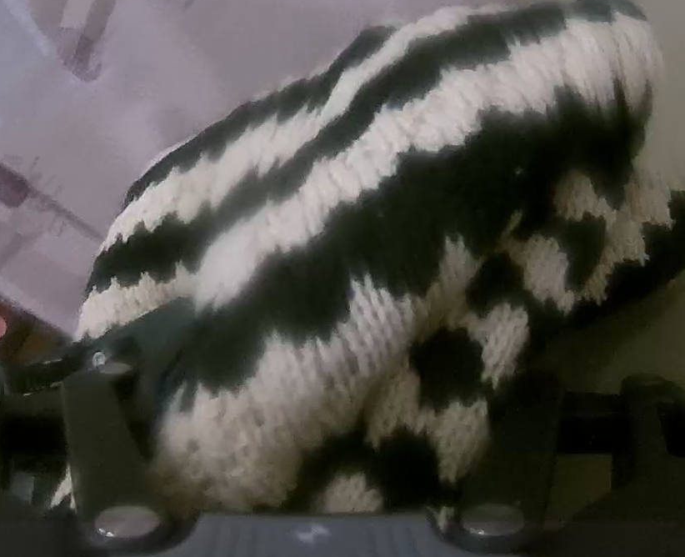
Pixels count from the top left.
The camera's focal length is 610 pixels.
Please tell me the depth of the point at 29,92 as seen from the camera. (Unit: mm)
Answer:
About 727 millimetres from the camera.
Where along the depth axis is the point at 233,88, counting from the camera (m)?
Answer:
I'd say 0.673 metres.
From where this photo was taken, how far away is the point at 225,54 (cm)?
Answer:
Depth: 62.9 centimetres.
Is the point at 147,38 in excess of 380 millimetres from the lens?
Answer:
Yes
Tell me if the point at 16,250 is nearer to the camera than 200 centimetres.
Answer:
Yes
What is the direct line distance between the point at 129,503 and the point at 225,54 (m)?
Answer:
They're about 0.632 metres apart.
